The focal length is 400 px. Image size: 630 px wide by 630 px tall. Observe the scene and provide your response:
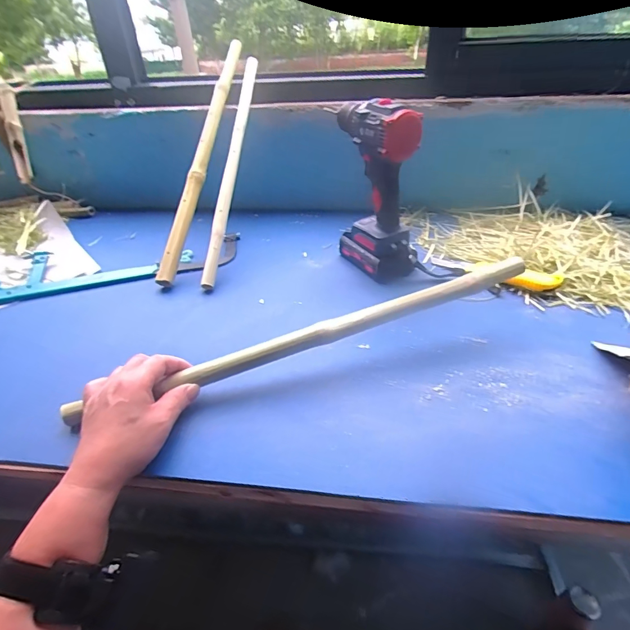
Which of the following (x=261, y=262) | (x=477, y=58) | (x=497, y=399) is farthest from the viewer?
(x=477, y=58)

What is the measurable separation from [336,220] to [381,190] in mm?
246

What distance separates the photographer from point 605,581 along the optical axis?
40.10 inches

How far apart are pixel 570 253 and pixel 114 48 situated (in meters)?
0.876

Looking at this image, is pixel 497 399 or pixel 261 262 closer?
pixel 497 399

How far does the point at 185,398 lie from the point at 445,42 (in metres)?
0.736

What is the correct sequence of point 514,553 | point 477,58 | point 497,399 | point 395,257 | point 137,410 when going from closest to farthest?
point 137,410, point 497,399, point 395,257, point 477,58, point 514,553

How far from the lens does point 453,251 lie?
643mm

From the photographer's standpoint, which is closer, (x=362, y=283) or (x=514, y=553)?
(x=362, y=283)

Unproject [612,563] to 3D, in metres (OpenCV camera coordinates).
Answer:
(0.768, 0.643, 1.031)

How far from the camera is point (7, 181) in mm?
846

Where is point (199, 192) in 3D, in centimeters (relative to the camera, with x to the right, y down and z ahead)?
(-19.2, -20.4, 66.1)

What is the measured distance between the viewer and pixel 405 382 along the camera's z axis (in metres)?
0.429

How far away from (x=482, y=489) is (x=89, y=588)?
31.4 cm

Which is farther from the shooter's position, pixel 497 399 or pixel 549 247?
pixel 549 247

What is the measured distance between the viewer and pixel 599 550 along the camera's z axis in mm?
1058

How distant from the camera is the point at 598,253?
1.955ft

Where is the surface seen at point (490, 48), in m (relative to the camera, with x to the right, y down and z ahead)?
(0.311, -0.472, 0.706)

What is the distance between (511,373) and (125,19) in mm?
900

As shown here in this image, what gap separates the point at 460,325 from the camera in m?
0.496

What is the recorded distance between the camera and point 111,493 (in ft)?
1.037

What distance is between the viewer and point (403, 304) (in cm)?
43.9

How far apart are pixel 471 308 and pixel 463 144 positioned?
36.1cm
